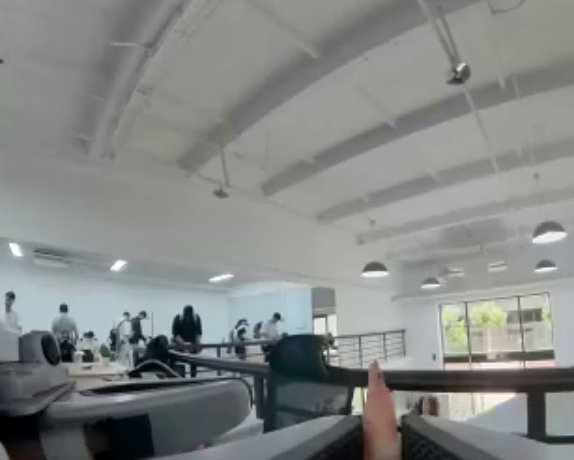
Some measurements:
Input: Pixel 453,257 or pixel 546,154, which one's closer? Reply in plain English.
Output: Pixel 546,154, I think.
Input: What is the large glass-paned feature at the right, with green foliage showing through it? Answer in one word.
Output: Window
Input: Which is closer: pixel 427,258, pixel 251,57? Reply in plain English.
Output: Pixel 251,57, I think.
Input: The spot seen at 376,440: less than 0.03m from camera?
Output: No
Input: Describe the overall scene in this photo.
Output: This is a bright, white-walled indoor space with a high ceiling crossed by long beams and hung with lamps. Several people are gathered in the background on the left, near a dark railing. Dark and grey equipment fills the foreground, with a pinkish-orange pointed piece sticking up near the bottom.
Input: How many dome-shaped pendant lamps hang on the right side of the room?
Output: Four lamps
